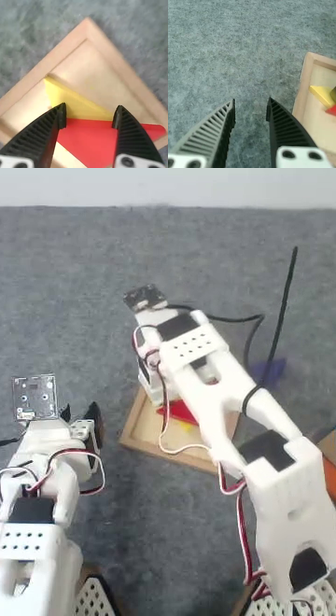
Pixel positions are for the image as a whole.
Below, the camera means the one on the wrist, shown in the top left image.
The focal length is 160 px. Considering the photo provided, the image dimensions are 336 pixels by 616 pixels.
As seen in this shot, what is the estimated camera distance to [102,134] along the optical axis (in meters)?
0.129

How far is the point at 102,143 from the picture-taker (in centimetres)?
13.4

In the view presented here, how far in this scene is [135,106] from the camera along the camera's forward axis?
128mm

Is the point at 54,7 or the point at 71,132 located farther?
the point at 71,132

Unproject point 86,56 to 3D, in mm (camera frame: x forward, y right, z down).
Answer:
(112, 2, -19)

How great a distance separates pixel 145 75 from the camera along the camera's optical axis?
12.2 centimetres

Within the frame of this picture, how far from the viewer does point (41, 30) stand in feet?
0.351

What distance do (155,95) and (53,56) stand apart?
0.085 metres

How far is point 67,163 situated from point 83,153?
0.96 inches

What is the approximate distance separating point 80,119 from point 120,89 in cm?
4.0

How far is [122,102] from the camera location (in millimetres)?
127

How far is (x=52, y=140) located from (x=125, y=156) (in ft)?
0.140

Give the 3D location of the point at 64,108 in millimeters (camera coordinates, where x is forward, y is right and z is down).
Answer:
(116, -14, 18)

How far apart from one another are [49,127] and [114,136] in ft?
0.196

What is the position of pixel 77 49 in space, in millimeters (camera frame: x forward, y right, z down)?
(109, -5, -24)

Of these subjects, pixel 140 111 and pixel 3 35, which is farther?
pixel 140 111

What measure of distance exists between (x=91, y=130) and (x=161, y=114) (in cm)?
5.5

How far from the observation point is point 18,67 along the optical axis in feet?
0.380

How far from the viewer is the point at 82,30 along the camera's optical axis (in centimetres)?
9.9

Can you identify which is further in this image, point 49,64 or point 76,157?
point 76,157

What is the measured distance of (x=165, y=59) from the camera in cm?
11.8
